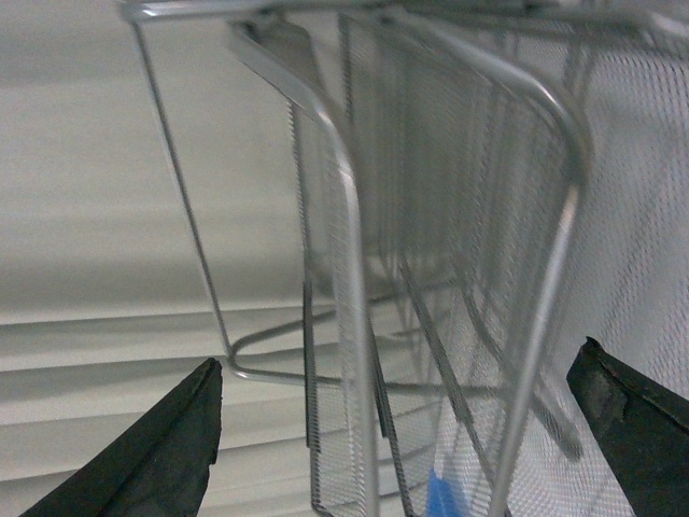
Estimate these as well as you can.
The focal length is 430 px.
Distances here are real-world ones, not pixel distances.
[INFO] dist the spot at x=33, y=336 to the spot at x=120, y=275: 12.1 centimeters
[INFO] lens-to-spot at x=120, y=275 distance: 46.6 centimeters
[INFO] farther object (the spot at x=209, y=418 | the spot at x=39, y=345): the spot at x=39, y=345
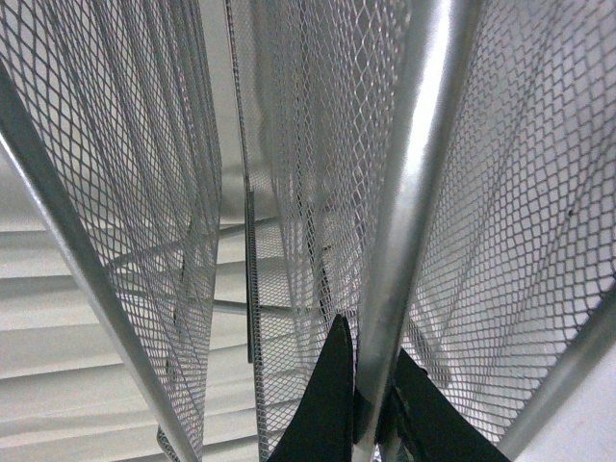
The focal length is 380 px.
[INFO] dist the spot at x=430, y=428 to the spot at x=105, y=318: 9.0 centimeters
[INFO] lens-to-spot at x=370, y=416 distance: 7.8 centimeters
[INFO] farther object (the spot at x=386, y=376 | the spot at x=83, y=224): the spot at x=83, y=224
